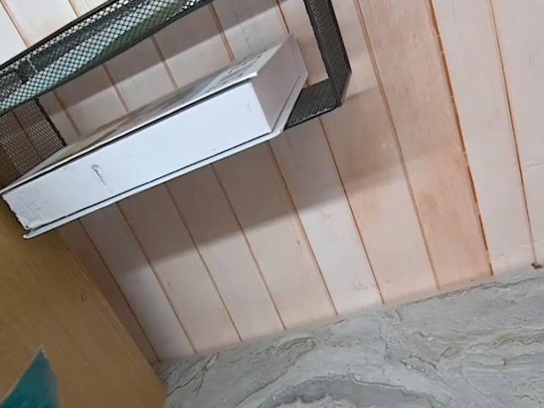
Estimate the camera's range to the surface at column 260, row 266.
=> It's about 61.5 cm away.
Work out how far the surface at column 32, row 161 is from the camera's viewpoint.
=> Close to 51.3 cm.
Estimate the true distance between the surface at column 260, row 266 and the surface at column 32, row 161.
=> Looks like 26.5 cm.
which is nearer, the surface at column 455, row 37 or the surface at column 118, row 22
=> That's the surface at column 118, row 22.
